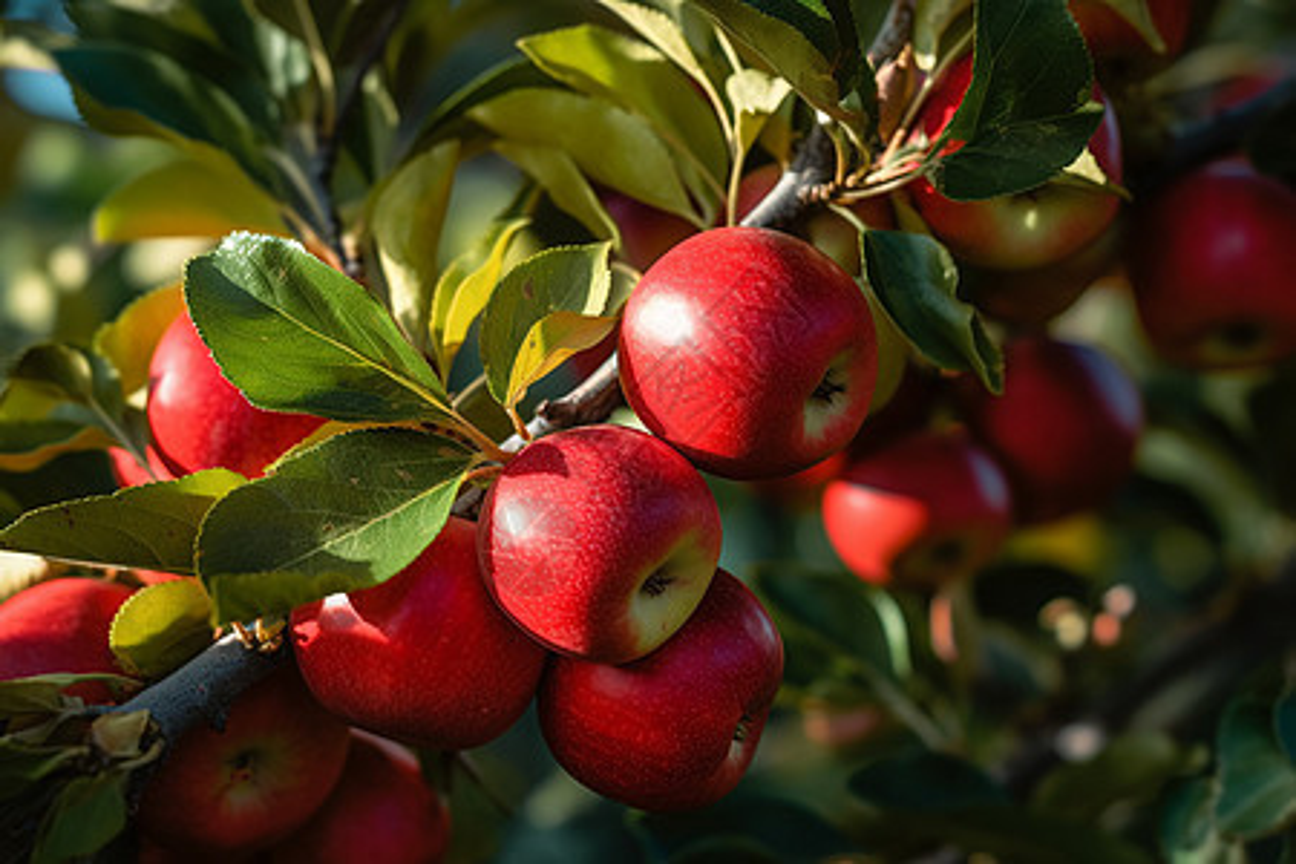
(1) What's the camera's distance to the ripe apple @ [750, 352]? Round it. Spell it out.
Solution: fifty centimetres
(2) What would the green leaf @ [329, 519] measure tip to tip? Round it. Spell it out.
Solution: eight centimetres
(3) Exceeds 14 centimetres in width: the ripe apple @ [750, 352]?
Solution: no
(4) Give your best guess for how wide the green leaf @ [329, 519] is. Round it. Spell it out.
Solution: four centimetres
